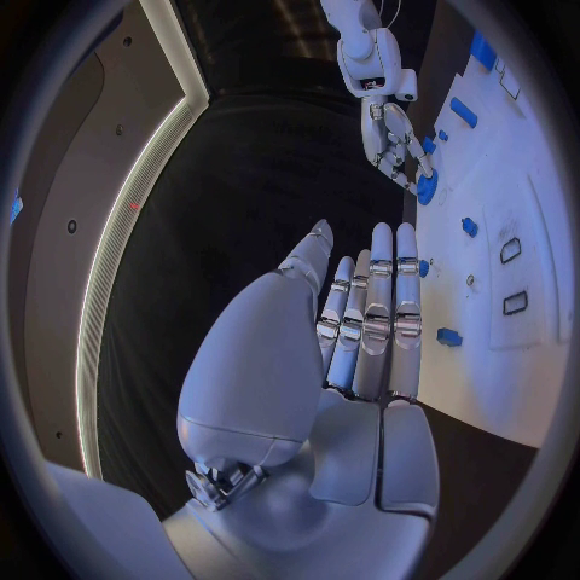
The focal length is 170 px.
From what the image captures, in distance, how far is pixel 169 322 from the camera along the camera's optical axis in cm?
62.7

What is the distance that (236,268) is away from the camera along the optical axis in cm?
63.9

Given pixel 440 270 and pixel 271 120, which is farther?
pixel 271 120

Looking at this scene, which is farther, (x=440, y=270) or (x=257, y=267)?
(x=257, y=267)

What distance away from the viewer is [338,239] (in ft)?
2.037

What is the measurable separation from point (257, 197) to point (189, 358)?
63.5 cm

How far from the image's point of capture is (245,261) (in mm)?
641

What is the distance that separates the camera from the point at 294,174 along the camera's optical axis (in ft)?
2.265

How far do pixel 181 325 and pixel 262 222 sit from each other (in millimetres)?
502

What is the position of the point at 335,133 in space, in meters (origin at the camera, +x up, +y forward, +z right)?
(0.683, 0.719, 0.231)

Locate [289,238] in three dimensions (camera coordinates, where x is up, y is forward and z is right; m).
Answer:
(0.167, 0.641, -0.012)

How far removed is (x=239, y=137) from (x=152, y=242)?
68.8 cm

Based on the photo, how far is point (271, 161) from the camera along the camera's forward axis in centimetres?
71.4

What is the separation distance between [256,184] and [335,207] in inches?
14.47

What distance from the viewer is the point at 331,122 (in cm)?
73.6

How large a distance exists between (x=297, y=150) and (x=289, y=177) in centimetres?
15.4

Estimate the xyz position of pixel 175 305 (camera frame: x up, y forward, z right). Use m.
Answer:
(-0.050, 0.637, -0.526)

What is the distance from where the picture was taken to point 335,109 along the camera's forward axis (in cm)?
75.9

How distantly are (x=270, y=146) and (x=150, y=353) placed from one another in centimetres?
103.4

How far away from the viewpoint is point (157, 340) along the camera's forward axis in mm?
618
